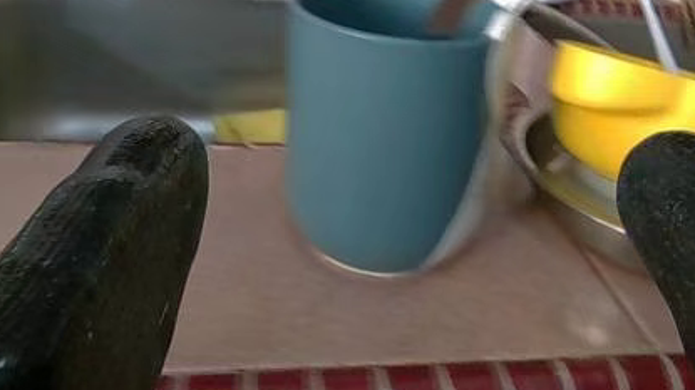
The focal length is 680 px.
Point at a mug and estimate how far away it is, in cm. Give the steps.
Pixel: (382, 126)
Edge pixels: (287, 125), (492, 128)
Apparent span = √((492 − 287)² + (128 − 125)²) = 205 px
True span ≈ 7.0 cm
Distance = focal length × true span ÷ apparent span = 680 × 7.0 ÷ 205 = 23.2 cm
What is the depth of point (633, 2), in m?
0.713
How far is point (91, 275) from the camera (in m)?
0.064
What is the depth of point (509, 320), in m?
0.227
